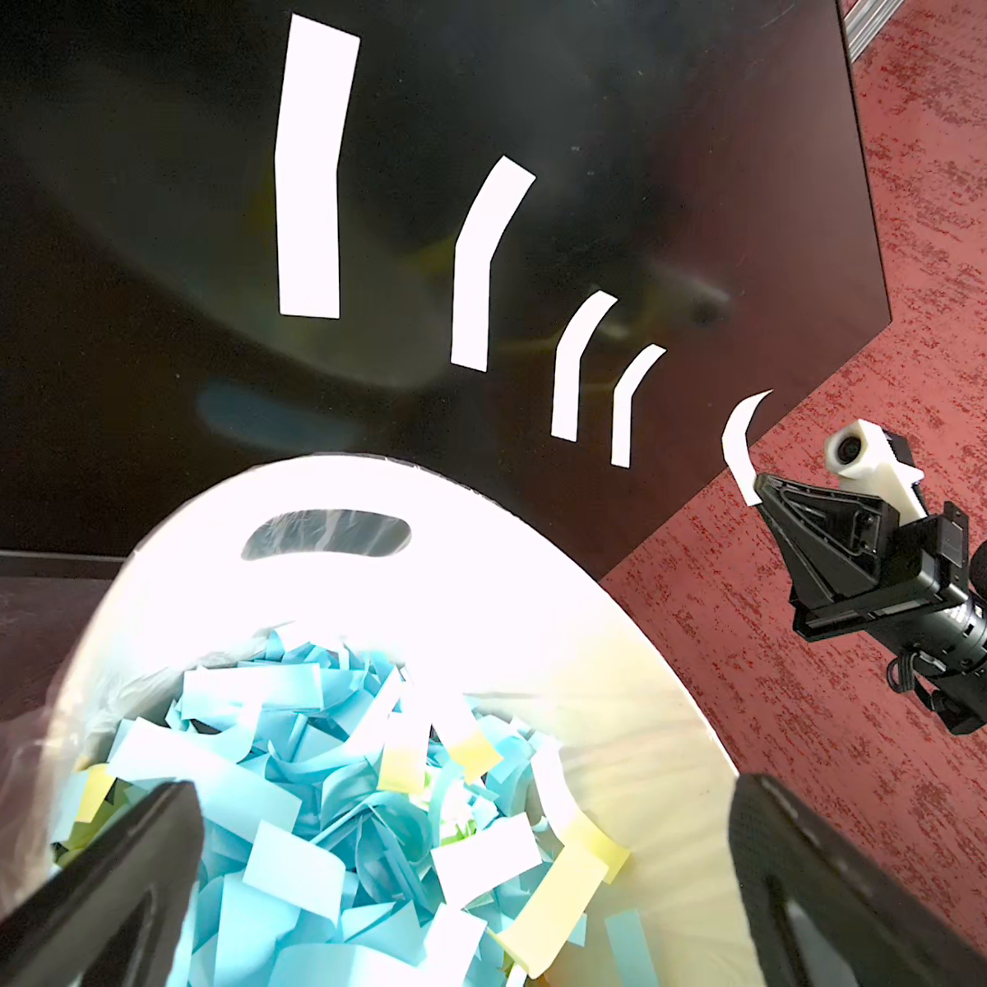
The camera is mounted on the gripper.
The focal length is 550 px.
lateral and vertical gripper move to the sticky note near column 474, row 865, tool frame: Right by 0.3 cm, down by 13.6 cm.
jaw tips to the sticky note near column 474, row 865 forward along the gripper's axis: 7.1 cm.
